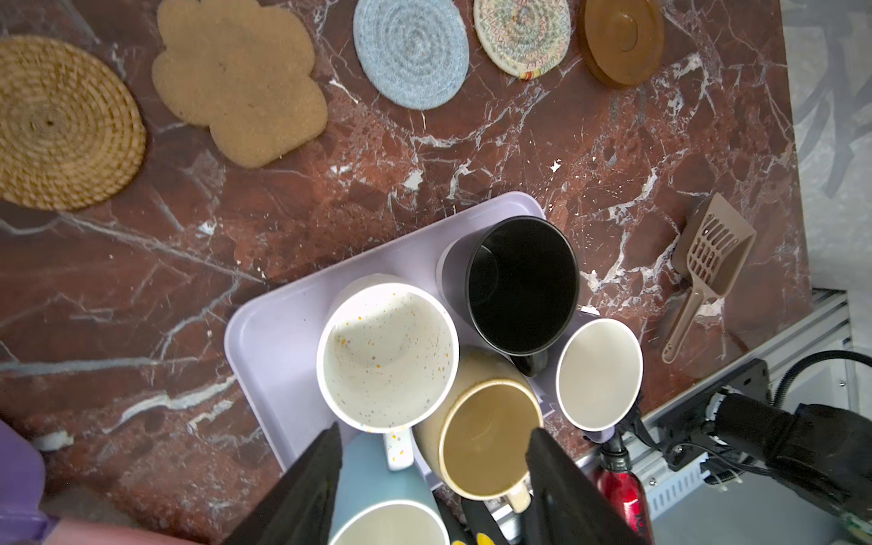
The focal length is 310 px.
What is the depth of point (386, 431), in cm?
19.5
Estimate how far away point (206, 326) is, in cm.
24.7
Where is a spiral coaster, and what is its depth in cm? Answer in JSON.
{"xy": [71, 123], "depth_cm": 21.2}
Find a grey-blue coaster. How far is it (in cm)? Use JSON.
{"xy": [410, 35], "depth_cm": 27.2}
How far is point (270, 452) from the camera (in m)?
0.266
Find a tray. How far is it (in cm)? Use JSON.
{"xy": [274, 330], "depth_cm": 25.7}
